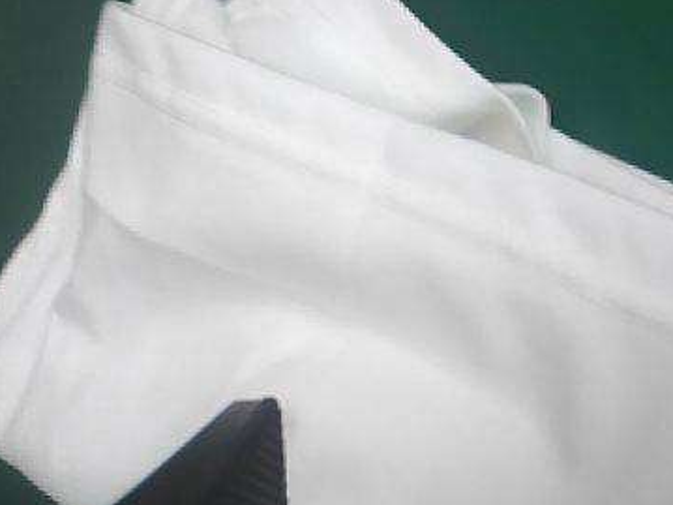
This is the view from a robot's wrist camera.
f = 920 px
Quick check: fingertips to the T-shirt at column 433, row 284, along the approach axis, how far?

0.128 m.

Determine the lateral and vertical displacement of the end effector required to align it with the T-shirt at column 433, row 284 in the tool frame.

Left: 0.011 m, down: 0.033 m.

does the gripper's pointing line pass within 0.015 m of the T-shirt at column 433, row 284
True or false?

False.

